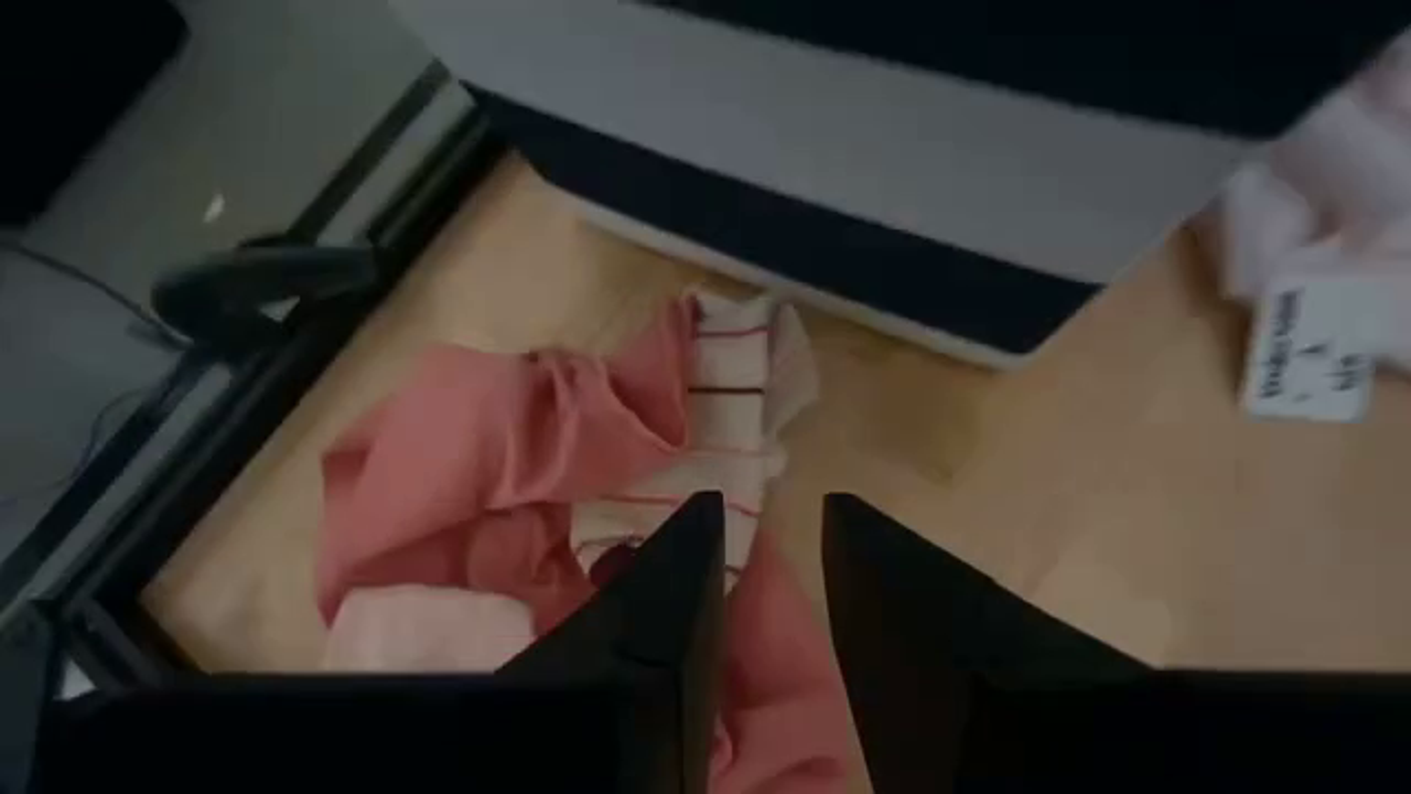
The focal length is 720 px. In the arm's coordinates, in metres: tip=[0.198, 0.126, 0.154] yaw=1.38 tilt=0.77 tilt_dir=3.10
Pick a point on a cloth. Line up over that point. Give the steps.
Cloth: at (1310, 210)
Where the gripper would land: (807, 634)
Error right in the image ≈ 0.194 m
Error up in the image ≈ 0.143 m
Image right, in the arm's axes = (cos(yaw), sin(yaw)) = (cos(1.38), sin(1.38)) = (0.190, 0.982)
Image up, in the arm's axes = (-sin(yaw), cos(yaw)) = (-0.982, 0.190)
Move = error right × image right + error up × image up = 0.194 × (0.190, 0.982) + 0.143 × (-0.982, 0.190) = (-0.104, 0.218) m
Goal = tip + move = (0.198, 0.126) + (-0.104, 0.218) = (0.094, 0.344) m
Length of the move = √((-0.104)² + 0.218²) = 0.242 m
Lined up before the move (within 0.02 m)? 0.242 ≥ 0.02, so no
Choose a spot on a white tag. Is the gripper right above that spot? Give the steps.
White tag: at (1310, 365)
Where the gripper would land: (807, 634)
Error right in the image ≈ 0.184 m
Error up in the image ≈ 0.086 m
Image right, in the arm's axes = (cos(yaw), sin(yaw)) = (cos(1.38), sin(1.38)) = (0.190, 0.982)
Image up, in the arm's axes = (-sin(yaw), cos(yaw)) = (-0.982, 0.190)
Move = error right × image right + error up × image up = 0.184 × (0.190, 0.982) + 0.086 × (-0.982, 0.190) = (-0.049, 0.197) m
Goal = tip + move = (0.198, 0.126) + (-0.049, 0.197) = (0.149, 0.323) m
Length of the move = √((-0.049)² + 0.197²) = 0.203 m
Lined up (within 0.02 m)? 0.203 ≥ 0.02, so no
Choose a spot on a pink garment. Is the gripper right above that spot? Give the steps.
Pink garment: at (512, 437)
Where the gripper would land: (807, 634)
Error right in the image ≈ -0.099 m
Error up in the image ≈ 0.064 m
Image right, in the arm's axes = (cos(yaw), sin(yaw)) = (cos(1.38), sin(1.38)) = (0.190, 0.982)
Image up, in the arm's axes = (-sin(yaw), cos(yaw)) = (-0.982, 0.190)
Move = error right × image right + error up × image up = -0.099 × (0.190, 0.982) + 0.064 × (-0.982, 0.190) = (-0.082, -0.085) m
Goal = tip + move = (0.198, 0.126) + (-0.082, -0.085) = (0.116, 0.041) m
Length of the move = √((-0.082)² + (-0.085)²) = 0.118 m
Lined up (within 0.02 m)? 0.118 ≥ 0.02, so no
